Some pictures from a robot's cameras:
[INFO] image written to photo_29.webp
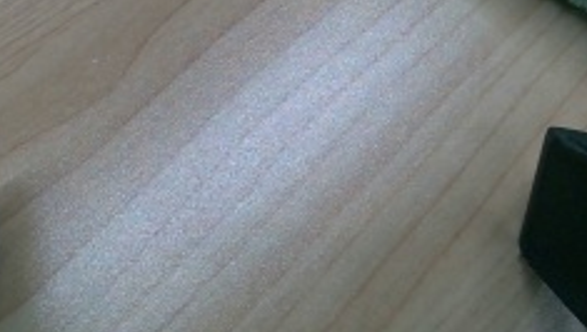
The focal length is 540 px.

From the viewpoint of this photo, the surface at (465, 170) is 108mm away.
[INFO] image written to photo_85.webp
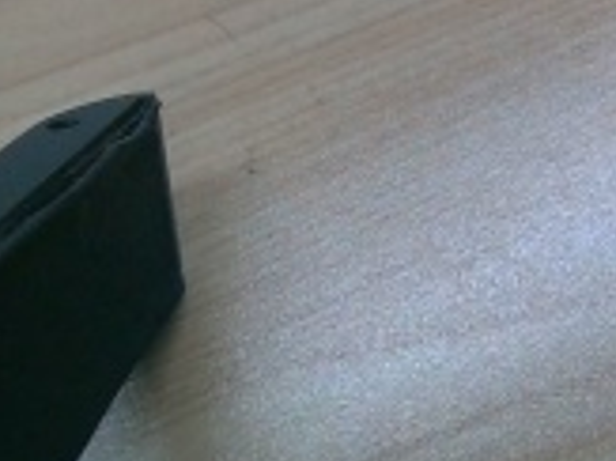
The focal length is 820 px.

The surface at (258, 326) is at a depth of 100mm.
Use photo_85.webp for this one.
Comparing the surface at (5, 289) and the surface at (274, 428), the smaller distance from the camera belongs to the surface at (5, 289).
